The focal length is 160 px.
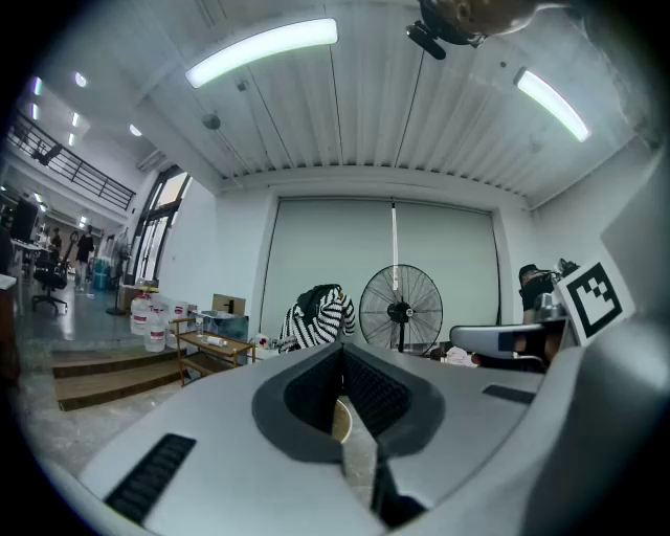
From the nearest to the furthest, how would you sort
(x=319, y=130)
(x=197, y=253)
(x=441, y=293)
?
1. (x=319, y=130)
2. (x=441, y=293)
3. (x=197, y=253)

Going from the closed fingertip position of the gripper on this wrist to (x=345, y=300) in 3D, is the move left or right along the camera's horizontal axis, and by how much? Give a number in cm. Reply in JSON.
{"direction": "right", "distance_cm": 7.2}

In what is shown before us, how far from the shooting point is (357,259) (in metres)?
1.999

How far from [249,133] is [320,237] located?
1.613 metres

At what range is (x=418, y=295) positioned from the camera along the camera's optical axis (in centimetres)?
121.1

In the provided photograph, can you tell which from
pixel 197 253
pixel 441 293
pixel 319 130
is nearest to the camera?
pixel 319 130

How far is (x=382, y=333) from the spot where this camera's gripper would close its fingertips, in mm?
1265

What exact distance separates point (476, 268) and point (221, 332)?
3.199 m

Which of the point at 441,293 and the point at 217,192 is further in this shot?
the point at 217,192

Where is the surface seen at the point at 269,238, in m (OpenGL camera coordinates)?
(-0.969, 0.415, -2.133)

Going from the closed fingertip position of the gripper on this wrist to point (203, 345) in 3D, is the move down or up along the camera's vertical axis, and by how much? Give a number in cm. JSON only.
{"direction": "down", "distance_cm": 51.2}

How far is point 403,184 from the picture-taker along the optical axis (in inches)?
74.50

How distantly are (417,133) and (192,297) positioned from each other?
369.4 centimetres

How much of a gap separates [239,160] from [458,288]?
352.7 centimetres

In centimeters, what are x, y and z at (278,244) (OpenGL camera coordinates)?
(-82.8, 32.3, -214.8)

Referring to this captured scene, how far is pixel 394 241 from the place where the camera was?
6.596 ft

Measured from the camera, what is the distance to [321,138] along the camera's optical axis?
5.149 feet

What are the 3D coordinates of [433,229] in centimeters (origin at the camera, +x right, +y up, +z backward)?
(135.6, 52.8, -199.7)

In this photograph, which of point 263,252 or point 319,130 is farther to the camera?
point 263,252

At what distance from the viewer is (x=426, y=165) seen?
1.808 metres

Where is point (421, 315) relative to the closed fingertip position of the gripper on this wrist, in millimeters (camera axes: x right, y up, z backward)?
(681, -346, -1072)

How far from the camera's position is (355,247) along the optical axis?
2035 millimetres

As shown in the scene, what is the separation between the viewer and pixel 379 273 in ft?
4.258

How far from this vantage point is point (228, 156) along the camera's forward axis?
1.711 m

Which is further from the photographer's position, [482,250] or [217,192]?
[217,192]

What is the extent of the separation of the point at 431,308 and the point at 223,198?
3242 millimetres

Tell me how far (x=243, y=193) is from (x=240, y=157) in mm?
564
